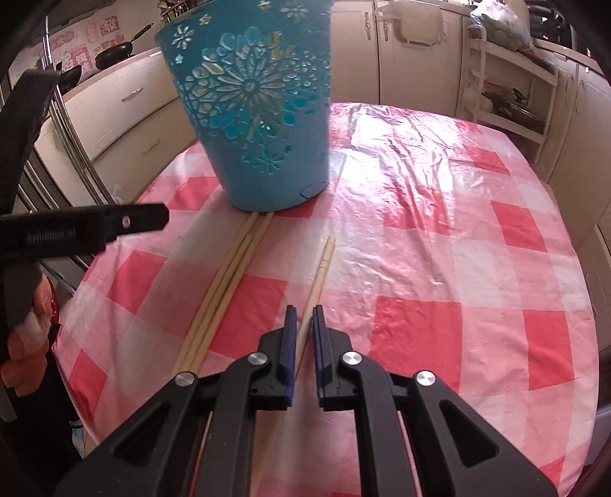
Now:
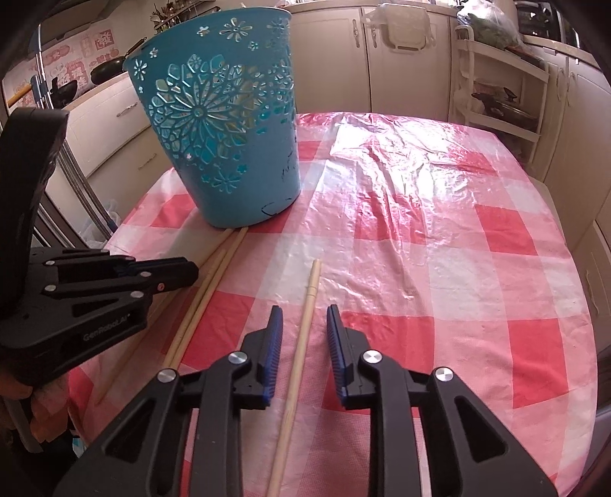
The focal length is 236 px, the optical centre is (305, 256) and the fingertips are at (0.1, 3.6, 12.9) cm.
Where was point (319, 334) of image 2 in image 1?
[356, 317]
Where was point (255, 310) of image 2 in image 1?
[289, 294]
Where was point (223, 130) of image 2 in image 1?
[275, 108]
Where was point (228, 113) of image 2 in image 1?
[281, 91]
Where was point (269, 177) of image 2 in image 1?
[309, 160]
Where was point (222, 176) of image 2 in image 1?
[265, 156]
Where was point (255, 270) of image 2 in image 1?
[286, 254]
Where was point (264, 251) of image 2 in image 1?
[293, 236]
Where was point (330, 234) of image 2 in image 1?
[360, 221]
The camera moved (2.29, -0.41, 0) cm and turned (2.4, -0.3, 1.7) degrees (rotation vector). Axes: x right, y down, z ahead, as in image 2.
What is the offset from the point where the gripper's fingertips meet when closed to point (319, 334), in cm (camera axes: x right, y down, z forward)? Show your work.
Same point in image 1: (356, 317)
Lens distortion: small
Without the rotation = (356, 317) rotated by (-2.4, 0.3, -1.7) degrees = (360, 326)
Shift in x = 360 − 319 = 41 px
Pixels from centre = 360 − 305 = 55 px
Depth = (focal length × move right − pixels from centre × move ahead) / shift = (236 × 2.29 − 55 × 0) / 41 = (540.44 − 0) / 41 = 540.44 / 41 = 13.2 cm
Right of the camera ≈ 0.8 cm
Down from the camera ≈ 4.6 cm
From the fingertips = (right, down, depth) − fingertips = (0.8, 4.6, 13.2) − (0.1, 3.6, 12.9) = (0.7, 1.0, 0.3) cm
Between the fingers? yes
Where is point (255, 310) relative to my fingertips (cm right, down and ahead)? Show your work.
Same point in image 1: (289, 294)
Lens distortion: small
Without the rotation = (289, 294) rotated by (-2.4, 0.3, -1.7) degrees = (291, 305)
Shift in x = 291 − 255 = 36 px
Pixels from centre = 291 − 305 = -14 px
Depth = (focal length × move right − pixels from centre × move ahead) / shift = (236 × 2.29 − (-14) × 0) / 36 = (540.44 − 0) / 36 = 540.44 / 36 = 15.0 cm
Right of the camera ≈ -3.3 cm
Down from the camera ≈ 3.6 cm
From the fingertips = (right, down, depth) − fingertips = (-3.3, 3.6, 15.0) − (0.1, 3.6, 12.9) = (-3.4, 0.0, 2.1) cm
Between the fingers? no
